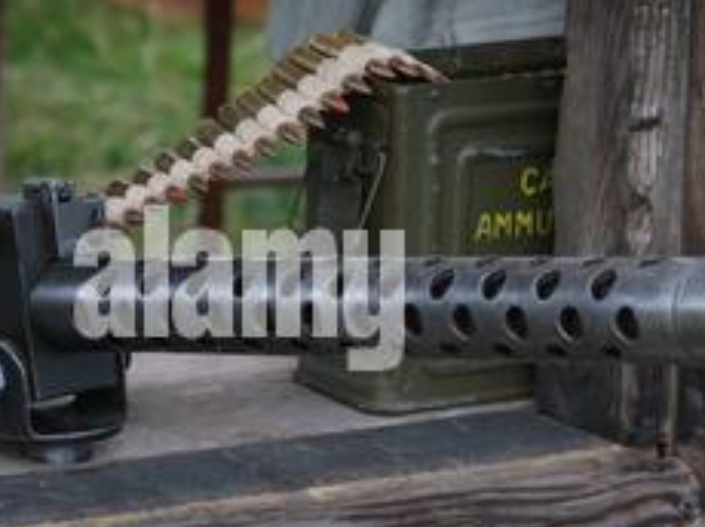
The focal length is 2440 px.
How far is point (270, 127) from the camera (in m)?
2.637
